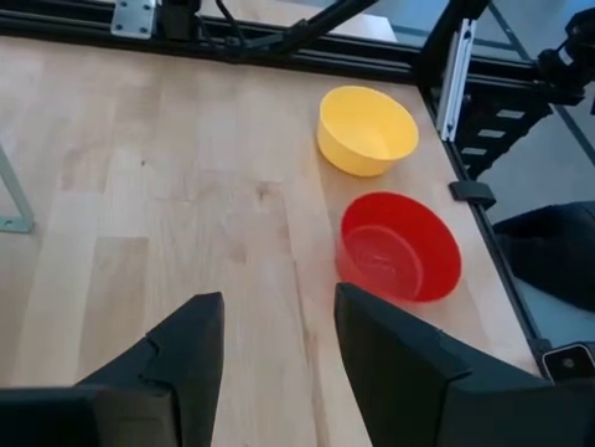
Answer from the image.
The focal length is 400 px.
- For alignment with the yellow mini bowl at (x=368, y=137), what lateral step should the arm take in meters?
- Just about 0.152 m to the right.
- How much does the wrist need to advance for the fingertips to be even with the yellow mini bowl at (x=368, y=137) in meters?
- I'd say 0.417 m.
